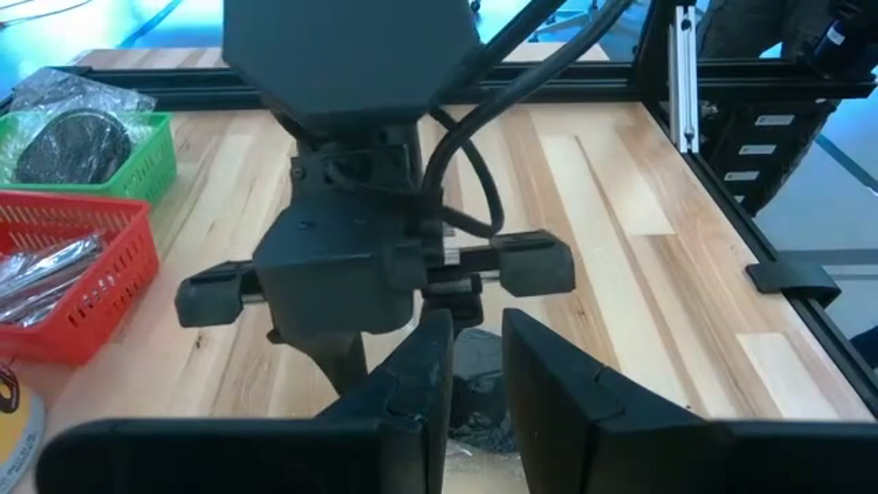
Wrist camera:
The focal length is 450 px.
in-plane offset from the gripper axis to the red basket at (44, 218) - left: 12.3 in / down: 1.4 in
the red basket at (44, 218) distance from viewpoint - 13.1 in
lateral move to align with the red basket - left: 12.3 in
